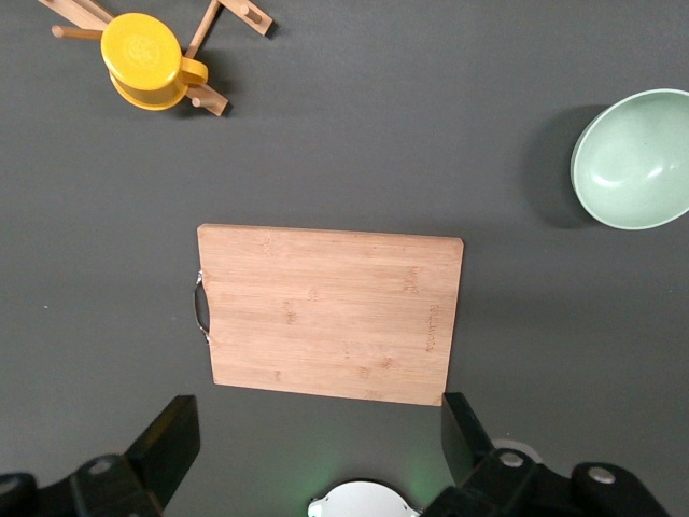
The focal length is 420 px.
Input: does the spot at column 339, row 63 sit closer to the lens than the spot at column 380, row 466 does
Output: yes
Input: please estimate depth for the spot at column 205, row 52
Output: about 46.6 centimeters
Input: What's the z-distance of the spot at column 446, row 179 from the camera?
Output: about 48.2 centimeters
Input: Depth estimate for the spot at column 409, row 152, please.
Output: about 47.6 centimeters
Input: What's the distance from my viewpoint to the spot at column 614, row 115?
Output: about 42.2 centimeters
Input: Tell me if the spot at column 367, row 179 is beyond 100 centimeters from the camera.
Output: no
